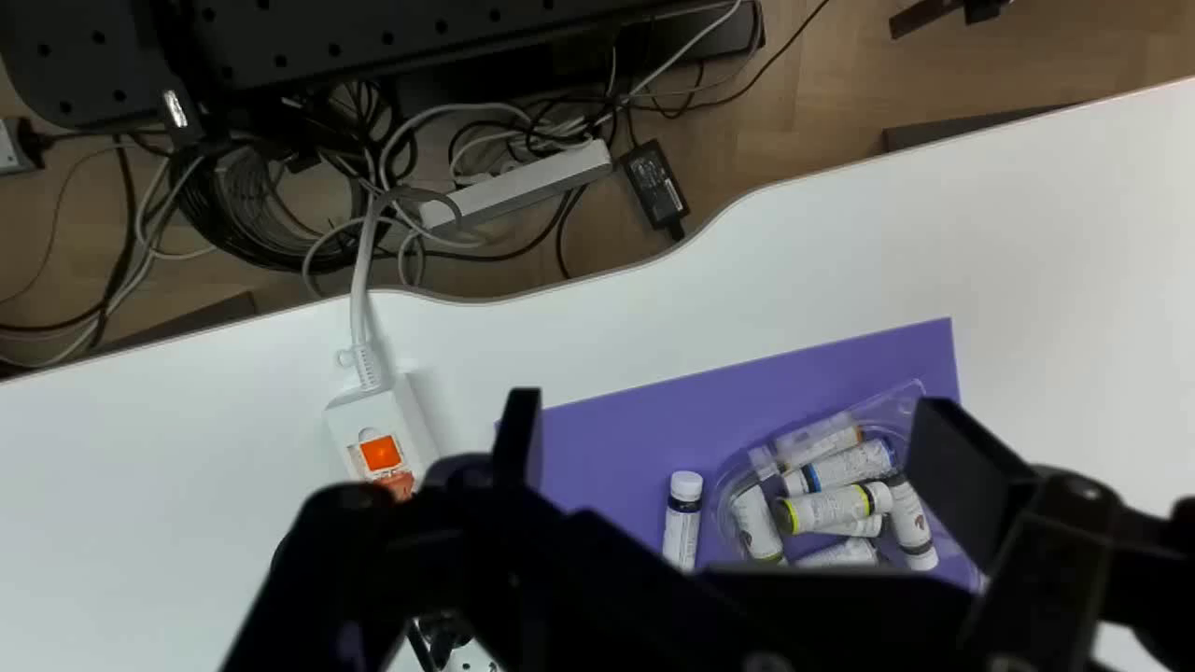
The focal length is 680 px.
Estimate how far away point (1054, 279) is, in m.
0.473
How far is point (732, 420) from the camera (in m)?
0.483
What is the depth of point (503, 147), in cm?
110.0
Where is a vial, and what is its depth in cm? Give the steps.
Position in the image: (844, 505)
Edge pixels: (774, 518), (891, 497)
Size in the image = √((891 - 774)² + (518 - 497)²) = 119 px
Physical size ≈ 8.3 cm
Distance = focal length × physical size / size in the image = 680 × 8.3 / 119 = 47.4 cm
